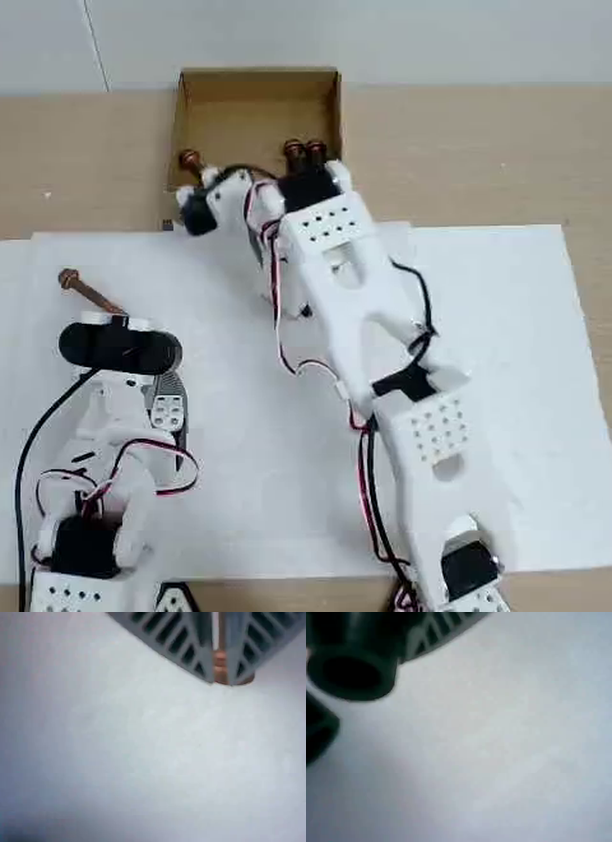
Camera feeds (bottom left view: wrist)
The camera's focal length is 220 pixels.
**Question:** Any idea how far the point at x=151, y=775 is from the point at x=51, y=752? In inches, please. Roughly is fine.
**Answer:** 3 in

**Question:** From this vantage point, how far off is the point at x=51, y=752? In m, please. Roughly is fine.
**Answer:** 0.18 m

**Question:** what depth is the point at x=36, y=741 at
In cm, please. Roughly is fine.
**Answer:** 18 cm

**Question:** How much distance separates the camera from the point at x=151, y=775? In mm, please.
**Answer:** 175 mm

